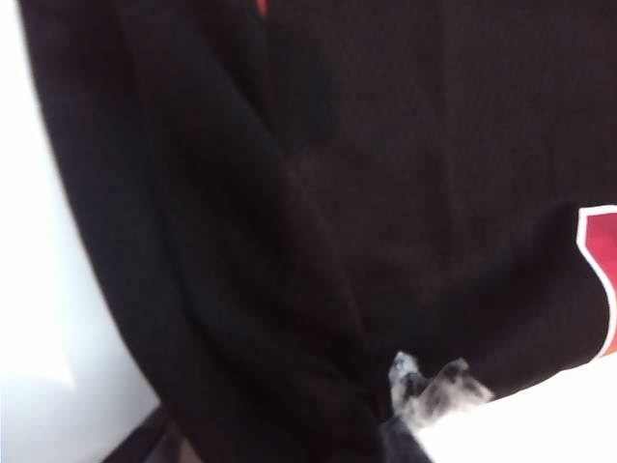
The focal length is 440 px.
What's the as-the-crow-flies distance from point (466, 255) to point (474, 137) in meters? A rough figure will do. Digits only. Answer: 0.03
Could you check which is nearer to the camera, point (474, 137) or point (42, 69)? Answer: point (42, 69)
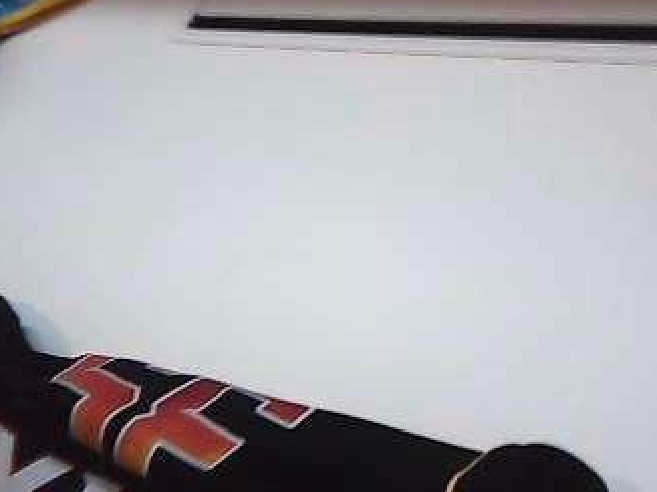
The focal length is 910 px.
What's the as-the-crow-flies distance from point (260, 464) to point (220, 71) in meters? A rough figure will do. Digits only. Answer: 0.34
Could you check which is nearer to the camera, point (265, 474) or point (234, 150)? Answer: point (265, 474)
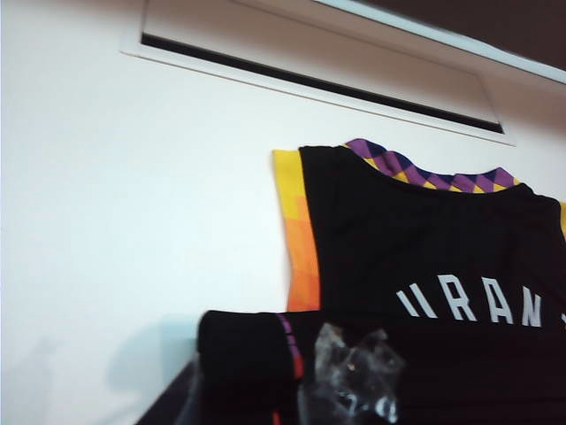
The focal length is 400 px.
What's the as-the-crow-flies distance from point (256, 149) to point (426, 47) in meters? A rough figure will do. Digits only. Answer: 0.30
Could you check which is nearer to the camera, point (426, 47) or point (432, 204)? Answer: point (432, 204)
